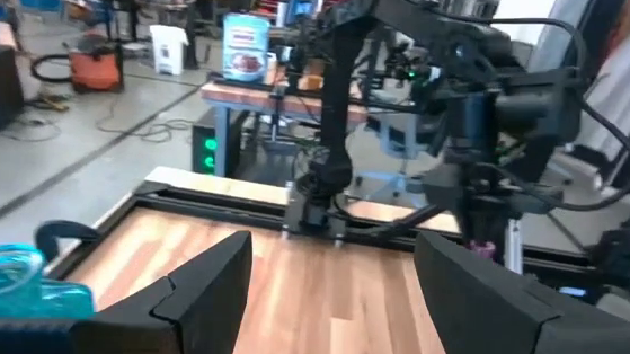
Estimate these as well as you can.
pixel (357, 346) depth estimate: 514 mm
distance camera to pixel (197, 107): 4169 mm
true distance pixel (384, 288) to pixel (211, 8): 5857 mm
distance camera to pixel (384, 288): 636 mm
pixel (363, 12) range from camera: 544 mm
